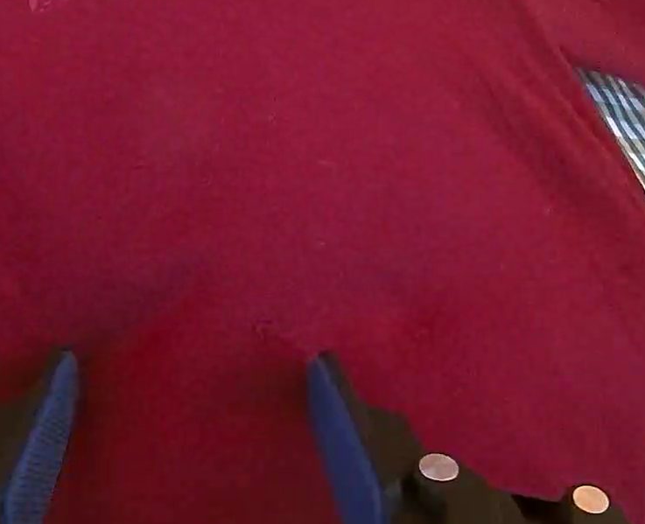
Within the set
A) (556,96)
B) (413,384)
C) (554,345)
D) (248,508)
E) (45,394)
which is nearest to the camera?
(45,394)

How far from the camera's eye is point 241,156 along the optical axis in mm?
139

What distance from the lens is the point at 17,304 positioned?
10.2cm

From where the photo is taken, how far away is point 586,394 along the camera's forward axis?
15.8 cm

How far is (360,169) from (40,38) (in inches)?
3.93

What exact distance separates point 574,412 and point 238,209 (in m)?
0.120

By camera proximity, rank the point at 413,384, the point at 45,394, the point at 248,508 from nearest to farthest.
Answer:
1. the point at 45,394
2. the point at 248,508
3. the point at 413,384

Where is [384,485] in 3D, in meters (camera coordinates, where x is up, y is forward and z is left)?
(-0.033, 0.076, -0.011)

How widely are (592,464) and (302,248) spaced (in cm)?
11.4

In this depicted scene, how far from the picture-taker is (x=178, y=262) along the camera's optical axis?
121 millimetres

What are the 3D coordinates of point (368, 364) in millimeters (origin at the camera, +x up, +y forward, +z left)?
(-25, 132, -12)

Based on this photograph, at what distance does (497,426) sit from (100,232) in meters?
0.114

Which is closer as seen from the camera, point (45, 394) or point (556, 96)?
point (45, 394)

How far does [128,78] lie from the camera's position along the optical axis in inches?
5.29

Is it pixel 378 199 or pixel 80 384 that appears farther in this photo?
pixel 378 199

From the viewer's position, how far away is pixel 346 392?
101 millimetres

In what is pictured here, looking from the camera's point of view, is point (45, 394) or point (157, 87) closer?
point (45, 394)

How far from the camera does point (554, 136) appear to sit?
0.202m

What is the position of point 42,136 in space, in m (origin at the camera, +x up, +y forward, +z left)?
(0.031, 0.117, 0.068)

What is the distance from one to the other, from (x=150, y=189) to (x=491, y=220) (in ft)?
0.347

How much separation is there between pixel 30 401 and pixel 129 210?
5.4cm

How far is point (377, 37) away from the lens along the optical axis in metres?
0.184

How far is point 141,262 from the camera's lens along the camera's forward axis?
117 millimetres
